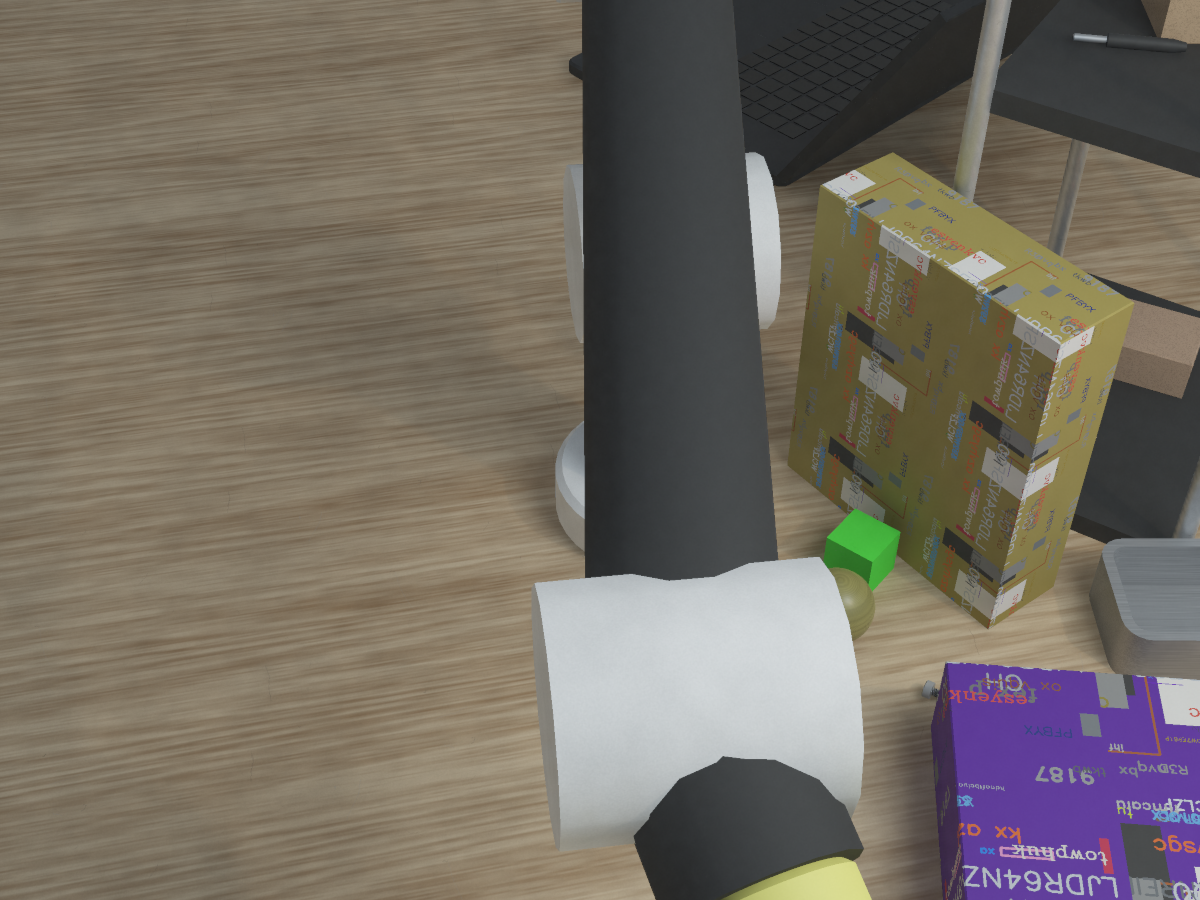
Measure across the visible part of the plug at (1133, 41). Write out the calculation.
Physical span ≈ 5.8 cm
Endpoints: (1073, 36), (1186, 47)
Apparent span = √((1186 - 1073)² + (47 - 36)²) = 114 px
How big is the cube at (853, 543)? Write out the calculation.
Physical span ≈ 4.1 cm
Endpoints: (832, 532), (893, 565)
Apparent span = √((893 - 832)² + (565 - 532)²) = 69 px
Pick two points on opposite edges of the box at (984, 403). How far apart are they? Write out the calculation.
Physical span ≈ 17.9 cm
Endpoints: (801, 351), (1096, 435)
Apparent span = √((1096 - 801)² + (435 - 351)²) = 307 px
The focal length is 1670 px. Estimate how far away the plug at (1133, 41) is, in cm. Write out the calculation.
Distance from the camera = focal length × physical span / apparent span = 1670 × 5.8 / 114 = 85.0 cm
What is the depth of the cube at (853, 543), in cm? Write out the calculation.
Distance from the camera = focal length × physical span / apparent span = 1670 × 4.1 / 69 = 99.2 cm
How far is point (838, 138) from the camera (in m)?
1.23
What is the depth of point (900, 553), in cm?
98.3
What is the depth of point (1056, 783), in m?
0.80
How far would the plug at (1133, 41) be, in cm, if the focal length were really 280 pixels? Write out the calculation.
Distance from the camera = focal length × physical span / apparent span = 280 × 5.8 / 114 = 14.2 cm
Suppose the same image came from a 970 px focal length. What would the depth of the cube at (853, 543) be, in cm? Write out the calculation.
Distance from the camera = focal length × physical span / apparent span = 970 × 4.1 / 69 = 57.6 cm
